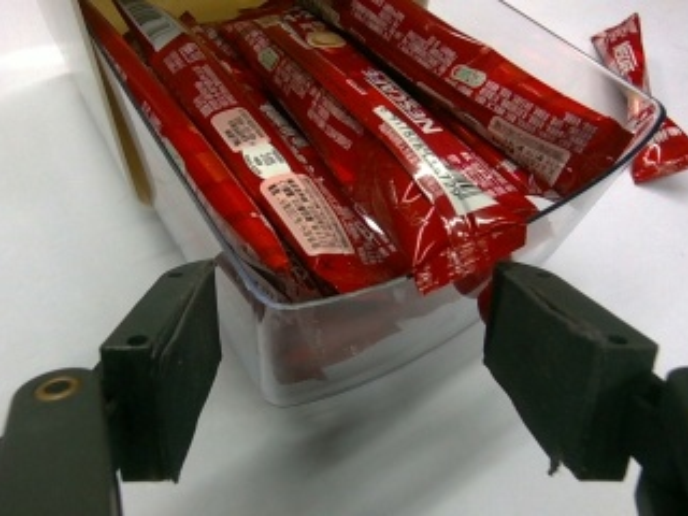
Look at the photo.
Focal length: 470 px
> Would you say pixel [583, 222] or pixel [115, 119] is farther from the camera?
Pixel [583, 222]
> What depth would a depth sensor at the camera report for pixel [82, 244]?
17.9 cm
> Which sits further from the lens, pixel [136, 459] or pixel [493, 420]?
Pixel [493, 420]
> How far is pixel [403, 463] from where the picture was taken?
13.6 cm
> I'd like the distance from the camera to pixel [637, 433].
6.9 cm
> What distance is there between pixel [136, 459] and pixel [403, 463]?
8.7 cm
